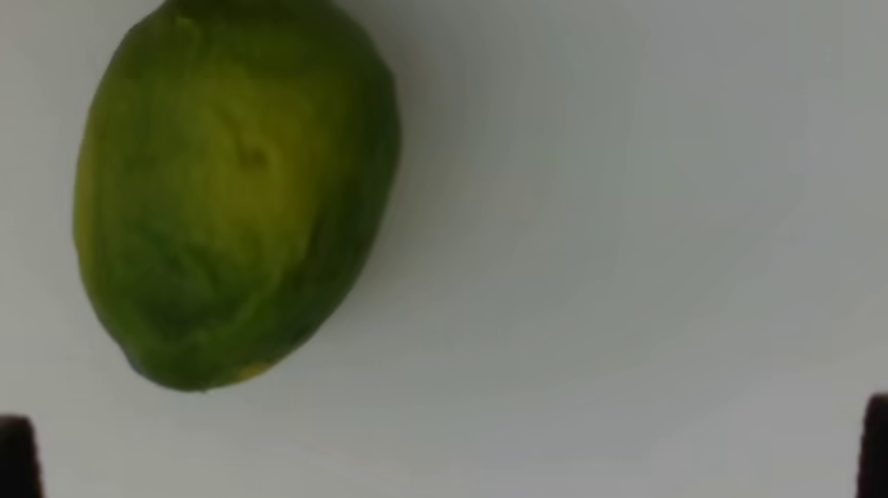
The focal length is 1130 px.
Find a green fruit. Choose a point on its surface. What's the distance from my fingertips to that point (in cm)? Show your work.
Where the fingertips would meet: at (451, 466), depth ≈ 12.0 cm
Green fruit: at (236, 168), depth ≈ 21.1 cm
Forward = object depth - fingertip depth = 21.1 - 12.0 = 9.1 cm
Right of the fingertips ≈ -3.7 cm
Down from the fingertips ≈ -3.2 cm
Distance = sqrt(forward^2 + right^2 + down^2) = sqrt(9.1^2 + (-3.7)^2 + (-3.2)^2) = 10.3 cm
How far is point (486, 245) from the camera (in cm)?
27.1
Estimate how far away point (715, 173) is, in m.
0.269
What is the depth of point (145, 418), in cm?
27.2
